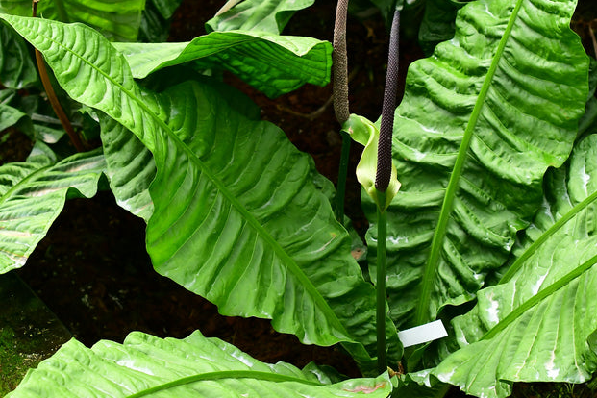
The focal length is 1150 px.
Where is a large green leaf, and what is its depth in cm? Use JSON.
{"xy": [493, 108], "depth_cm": 144.0}
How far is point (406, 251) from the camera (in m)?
1.450
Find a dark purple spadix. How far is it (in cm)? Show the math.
Position in the image: (387, 110)
Endpoints: (382, 190), (397, 12)
Span in pixels = sqrt((397 - 382)^2 + (190 - 12)^2) = 179 px
Real span: about 18.0 cm
Depth = focal length * real span / span in pixels = 1150 * 18.0 / 179 = 115.6 cm
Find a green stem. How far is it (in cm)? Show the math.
Position in the image: (380, 279)
Endpoints: (380, 190), (380, 371)
Span in pixels = 371 - 190 = 181 px
Real span: about 20.4 cm
Depth = focal length * real span / span in pixels = 1150 * 20.4 / 181 = 129.6 cm
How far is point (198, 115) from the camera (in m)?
1.356
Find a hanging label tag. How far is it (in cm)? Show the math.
Position in the image: (422, 334)
Endpoints: (400, 339), (445, 328)
Span in pixels = sqrt((445 - 400)^2 + (339 - 328)^2) = 46 px
Real span: about 5.6 cm
Depth = focal length * real span / span in pixels = 1150 * 5.6 / 46 = 140.0 cm
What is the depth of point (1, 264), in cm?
131.5
